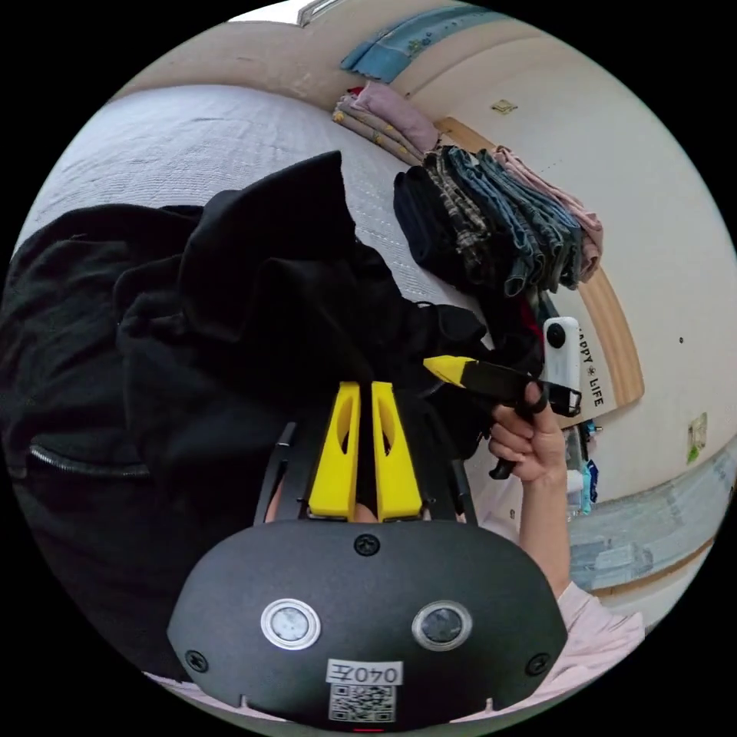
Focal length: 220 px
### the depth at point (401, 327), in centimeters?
31.7 centimeters

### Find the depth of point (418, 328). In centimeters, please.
33.8 centimeters

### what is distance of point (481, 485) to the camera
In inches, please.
15.5 inches

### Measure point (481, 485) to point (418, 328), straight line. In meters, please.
0.353 meters

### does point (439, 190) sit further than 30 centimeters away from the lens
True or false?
true

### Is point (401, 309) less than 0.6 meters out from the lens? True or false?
true

